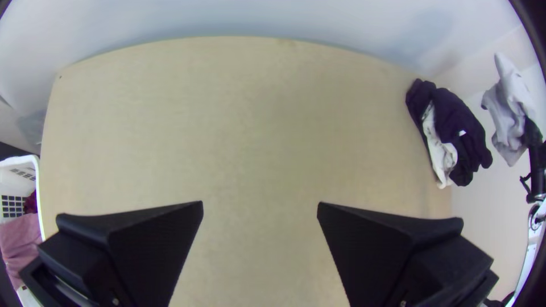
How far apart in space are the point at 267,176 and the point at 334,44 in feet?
1.386

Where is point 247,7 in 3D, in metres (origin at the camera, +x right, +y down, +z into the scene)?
(-0.025, -0.306, 0.316)

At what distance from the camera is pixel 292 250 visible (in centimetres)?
31.0

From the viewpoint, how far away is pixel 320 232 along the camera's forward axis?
326mm

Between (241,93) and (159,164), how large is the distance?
0.619 feet

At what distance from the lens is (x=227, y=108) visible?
1.085 ft

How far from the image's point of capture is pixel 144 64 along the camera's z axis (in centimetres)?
31.2

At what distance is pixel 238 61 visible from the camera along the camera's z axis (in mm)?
352

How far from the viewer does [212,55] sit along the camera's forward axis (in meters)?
0.344

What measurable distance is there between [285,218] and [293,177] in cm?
7.1

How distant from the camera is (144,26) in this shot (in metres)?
0.290

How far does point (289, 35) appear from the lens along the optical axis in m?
0.415

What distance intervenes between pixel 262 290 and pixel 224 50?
458 millimetres

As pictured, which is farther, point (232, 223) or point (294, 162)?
point (294, 162)

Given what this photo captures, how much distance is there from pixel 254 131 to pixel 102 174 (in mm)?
287

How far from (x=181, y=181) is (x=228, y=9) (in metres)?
0.345

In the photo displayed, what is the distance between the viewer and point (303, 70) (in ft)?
1.246

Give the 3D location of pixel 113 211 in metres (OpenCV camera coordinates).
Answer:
(-0.248, 0.093, 0.258)

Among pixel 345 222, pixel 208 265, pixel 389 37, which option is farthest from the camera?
pixel 389 37

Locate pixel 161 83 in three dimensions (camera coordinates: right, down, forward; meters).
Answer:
(-0.180, -0.136, 0.314)

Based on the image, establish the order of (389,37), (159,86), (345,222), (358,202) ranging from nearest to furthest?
(345,222) → (159,86) → (358,202) → (389,37)

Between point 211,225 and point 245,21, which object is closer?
point 211,225

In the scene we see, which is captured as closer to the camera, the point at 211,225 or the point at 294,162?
the point at 211,225
